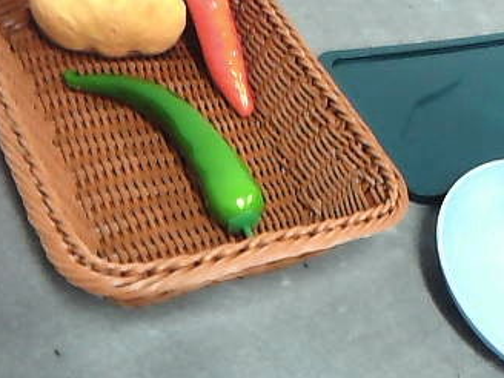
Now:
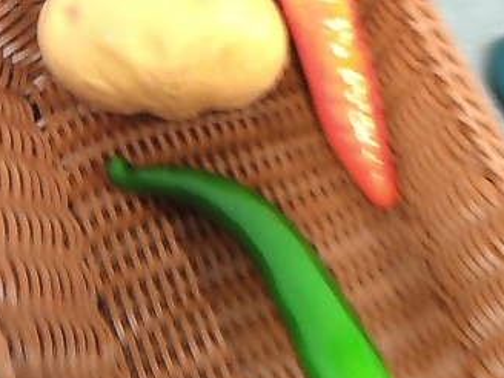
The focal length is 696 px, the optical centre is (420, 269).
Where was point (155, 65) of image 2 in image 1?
[107, 6]
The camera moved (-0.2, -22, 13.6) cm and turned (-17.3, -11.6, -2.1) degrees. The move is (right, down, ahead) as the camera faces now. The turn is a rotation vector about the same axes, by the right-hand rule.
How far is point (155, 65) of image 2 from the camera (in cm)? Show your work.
Match in image 1: (107, 6)
Lens distortion: small
Corrected for the turn = (107, 6) rotated by (17.3, 11.6, 2.1) degrees = (240, -254)
Parallax in y = -254 − 65 = -319 px
Pixels from centre = -254 − 269 = -523 px
Depth = (focal length × move down − pixels from centre × move ahead) ÷ parallax = (696 × (-22) − (-523) × 13.6) ÷ (-319) = (-15312 − (-7112.8)) ÷ (-319) = -8199.2 ÷ (-319) = 25.7 cm
